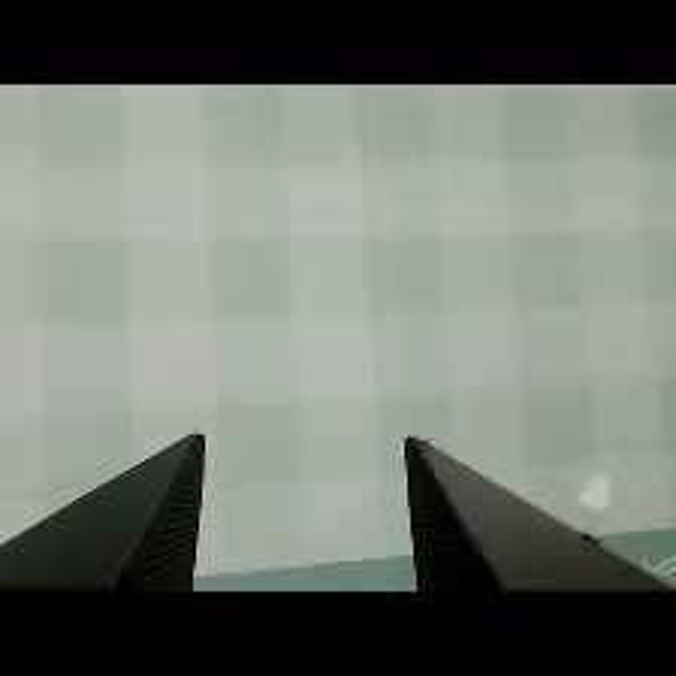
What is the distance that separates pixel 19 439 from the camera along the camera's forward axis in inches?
12.84

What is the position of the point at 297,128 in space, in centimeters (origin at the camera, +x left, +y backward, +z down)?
(0.9, -36.0, -11.0)

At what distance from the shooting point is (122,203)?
0.343 meters

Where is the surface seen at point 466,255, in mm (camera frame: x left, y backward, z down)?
(-77, -371, -49)

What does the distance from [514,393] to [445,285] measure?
66 millimetres

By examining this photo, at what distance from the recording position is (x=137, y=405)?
33.7 cm

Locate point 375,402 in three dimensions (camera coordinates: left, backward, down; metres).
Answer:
(-0.030, -0.357, 0.026)

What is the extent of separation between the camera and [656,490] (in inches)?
14.94

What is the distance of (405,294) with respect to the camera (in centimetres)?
36.4

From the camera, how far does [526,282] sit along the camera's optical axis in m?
0.376

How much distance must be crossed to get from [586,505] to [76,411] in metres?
0.257

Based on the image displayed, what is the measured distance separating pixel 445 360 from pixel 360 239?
0.243ft

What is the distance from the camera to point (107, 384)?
13.20 inches

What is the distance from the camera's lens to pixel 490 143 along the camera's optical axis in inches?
14.90

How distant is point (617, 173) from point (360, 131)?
0.143m

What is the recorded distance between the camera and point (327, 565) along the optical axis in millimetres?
346

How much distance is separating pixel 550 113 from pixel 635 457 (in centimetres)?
18.7

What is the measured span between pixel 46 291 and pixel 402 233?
0.571 ft
